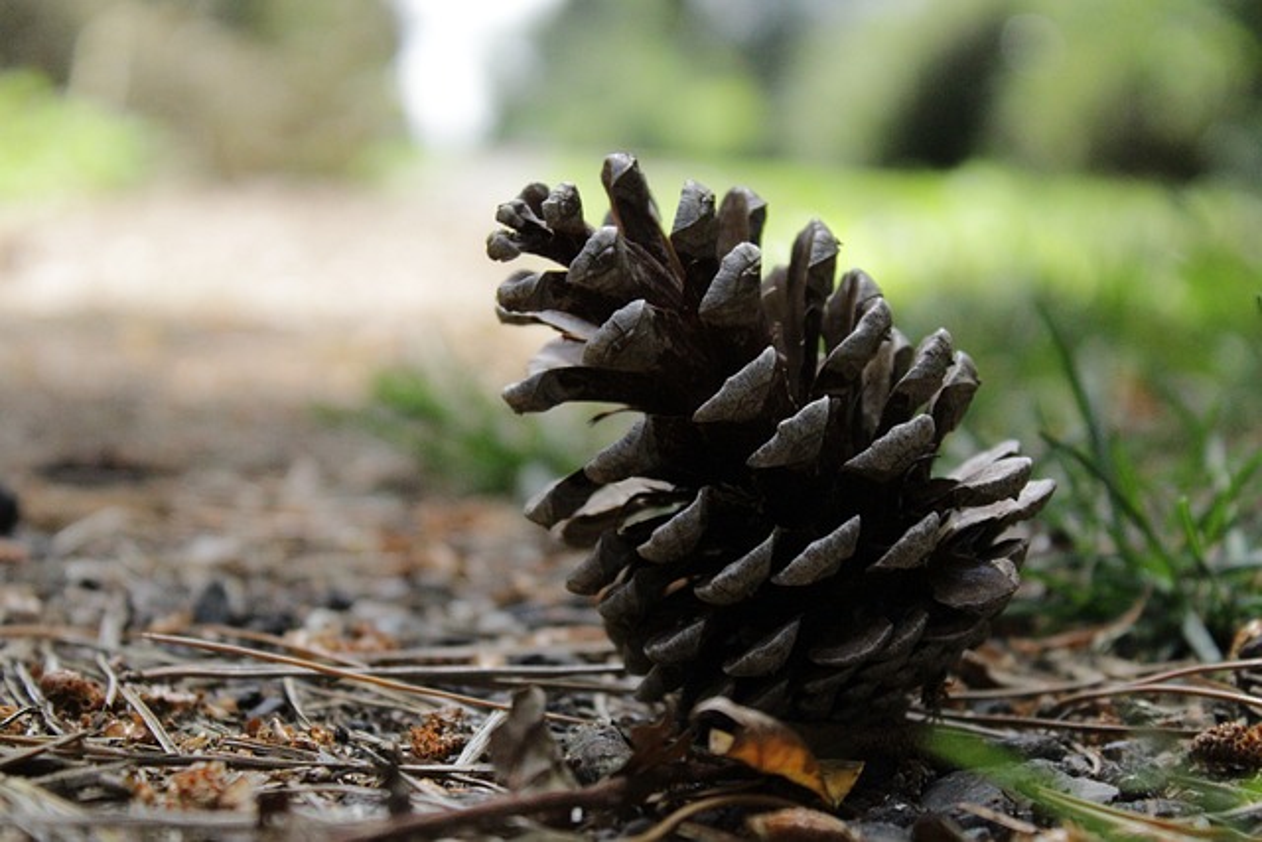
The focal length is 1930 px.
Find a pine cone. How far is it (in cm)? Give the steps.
Position in the image: (760, 458)
Edges: (543, 186), (937, 687)
Size in the image = √((937 - 543)² + (687 - 186)²) = 637 px
Real size ≈ 8.3 cm
Distance from the camera = focal length × real size / size in the image = 1930 × 8.3 / 637 = 25.1 cm
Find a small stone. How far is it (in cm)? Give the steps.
Position in the image: (1075, 783)
Edges: (1028, 766), (1115, 799)
Size in the image = √((1115 - 1028)² + (799 - 766)²) = 93 px
Real size ≈ 1.1 cm
Distance from the camera = focal length × real size / size in the image = 1930 × 1.1 / 93 = 22.8 cm
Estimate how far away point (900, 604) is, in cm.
25.1
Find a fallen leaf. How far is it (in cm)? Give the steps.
Position in the image: (775, 750)
Edges: (693, 708), (850, 787)
Size in the image = √((850 - 693)² + (787 - 708)²) = 176 px
Real size ≈ 2.1 cm
Distance from the camera = focal length × real size / size in the image = 1930 × 2.1 / 176 = 23.0 cm
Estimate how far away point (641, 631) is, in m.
0.253
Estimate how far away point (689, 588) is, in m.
0.256
